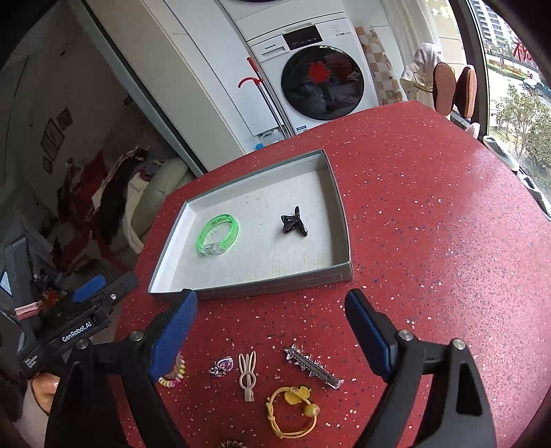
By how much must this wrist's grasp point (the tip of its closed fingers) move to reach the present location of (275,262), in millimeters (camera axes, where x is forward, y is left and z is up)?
(128, -6, 3)

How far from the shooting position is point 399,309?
0.16 m

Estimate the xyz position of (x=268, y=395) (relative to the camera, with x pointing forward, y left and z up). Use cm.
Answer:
(16.2, 0.1, -15.4)

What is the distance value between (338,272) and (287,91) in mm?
1222

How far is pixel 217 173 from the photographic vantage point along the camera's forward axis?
52.3 centimetres

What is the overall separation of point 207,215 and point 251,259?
0.569 feet

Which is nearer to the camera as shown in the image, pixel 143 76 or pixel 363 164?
pixel 363 164

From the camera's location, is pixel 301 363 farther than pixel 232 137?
No

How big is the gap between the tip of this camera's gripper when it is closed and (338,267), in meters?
0.08

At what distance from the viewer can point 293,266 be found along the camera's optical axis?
0.795 ft

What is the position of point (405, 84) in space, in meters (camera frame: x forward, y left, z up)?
(0.644, -0.637, 0.707)

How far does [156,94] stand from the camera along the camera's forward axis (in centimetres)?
80.3

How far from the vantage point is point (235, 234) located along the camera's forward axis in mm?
313

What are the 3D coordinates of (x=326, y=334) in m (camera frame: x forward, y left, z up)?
(0.179, -0.054, -0.094)

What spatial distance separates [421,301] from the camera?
0.15 metres

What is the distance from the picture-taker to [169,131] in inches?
39.09

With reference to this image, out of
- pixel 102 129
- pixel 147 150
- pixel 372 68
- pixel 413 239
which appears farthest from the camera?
pixel 102 129

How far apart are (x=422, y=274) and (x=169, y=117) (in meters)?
1.22

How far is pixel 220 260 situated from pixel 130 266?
1326mm

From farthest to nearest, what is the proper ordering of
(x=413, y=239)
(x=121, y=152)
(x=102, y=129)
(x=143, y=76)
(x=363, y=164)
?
(x=102, y=129) > (x=121, y=152) > (x=143, y=76) > (x=363, y=164) > (x=413, y=239)

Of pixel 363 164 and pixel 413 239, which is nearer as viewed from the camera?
pixel 413 239

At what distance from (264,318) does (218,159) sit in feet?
3.60

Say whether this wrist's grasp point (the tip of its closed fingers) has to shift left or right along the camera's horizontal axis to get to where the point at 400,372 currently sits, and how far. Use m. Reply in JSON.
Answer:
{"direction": "right", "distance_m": 0.042}

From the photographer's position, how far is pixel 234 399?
16.9 cm

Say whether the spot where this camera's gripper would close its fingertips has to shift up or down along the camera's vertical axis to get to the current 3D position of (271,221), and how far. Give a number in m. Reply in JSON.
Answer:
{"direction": "up", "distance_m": 0.056}

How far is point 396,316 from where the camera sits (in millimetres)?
158

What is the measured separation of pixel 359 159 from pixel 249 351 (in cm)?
32.2
